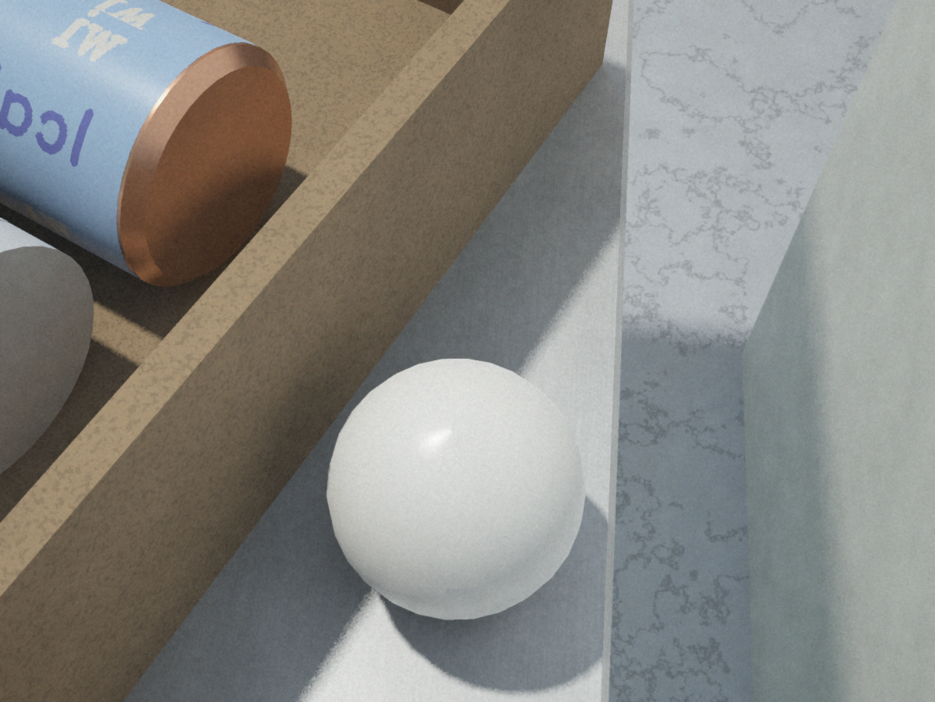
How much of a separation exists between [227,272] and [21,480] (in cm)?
9.5

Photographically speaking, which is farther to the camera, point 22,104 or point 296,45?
point 296,45

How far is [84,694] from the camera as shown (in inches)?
8.86

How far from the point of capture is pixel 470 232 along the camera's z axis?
311mm

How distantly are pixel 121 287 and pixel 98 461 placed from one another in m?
0.117

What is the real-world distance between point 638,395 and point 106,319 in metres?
1.017

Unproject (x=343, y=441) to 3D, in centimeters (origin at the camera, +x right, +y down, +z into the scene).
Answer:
(-2.6, 1.9, 23.2)

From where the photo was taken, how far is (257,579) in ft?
0.853

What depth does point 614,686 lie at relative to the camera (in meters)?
1.090

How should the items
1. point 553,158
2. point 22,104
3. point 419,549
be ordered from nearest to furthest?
point 419,549 < point 22,104 < point 553,158

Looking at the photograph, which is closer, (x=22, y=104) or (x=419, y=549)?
(x=419, y=549)

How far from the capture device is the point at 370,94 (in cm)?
33.9

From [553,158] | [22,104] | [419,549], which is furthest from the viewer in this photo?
[553,158]

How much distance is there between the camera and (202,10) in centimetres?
35.8

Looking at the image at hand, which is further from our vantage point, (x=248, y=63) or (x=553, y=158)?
(x=553, y=158)

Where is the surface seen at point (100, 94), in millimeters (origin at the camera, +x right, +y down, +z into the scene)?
(-84, -59, 251)

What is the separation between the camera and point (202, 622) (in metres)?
0.254

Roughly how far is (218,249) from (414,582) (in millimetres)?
117

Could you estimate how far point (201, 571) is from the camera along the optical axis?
25.0 cm

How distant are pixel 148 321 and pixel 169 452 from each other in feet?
0.306

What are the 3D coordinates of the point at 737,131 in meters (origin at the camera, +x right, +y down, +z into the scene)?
(0.366, -0.297, 1.486)

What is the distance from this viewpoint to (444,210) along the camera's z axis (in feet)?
0.931

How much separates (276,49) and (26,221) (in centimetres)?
9.6
